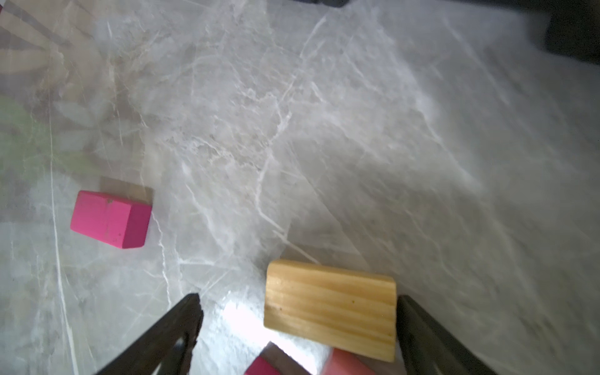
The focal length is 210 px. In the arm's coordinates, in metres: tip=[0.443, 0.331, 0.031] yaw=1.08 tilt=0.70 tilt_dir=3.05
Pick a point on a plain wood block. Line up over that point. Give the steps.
Plain wood block: pixel (329, 308)
Where the gripper would land: (301, 305)
Gap right in the picture ≈ 0.013 m
Gap up in the picture ≈ 0.000 m
Picture right, in the arm's axes = (cos(yaw), sin(yaw)) = (cos(1.08), sin(1.08)) = (0.471, 0.882)
Picture up, in the arm's axes = (-sin(yaw), cos(yaw)) = (-0.882, 0.471)
Move = gap right × picture right + gap up × picture up = 0.013 × (0.471, 0.882) + 0.000 × (-0.882, 0.471) = (0.006, 0.011) m
New position = tip + move = (0.443, 0.331) + (0.006, 0.011) = (0.449, 0.342) m
Length of the move = √(0.006² + 0.011²) = 0.013 m
Lined up already (within 0.02 m)? 0.013 < 0.02, so yes
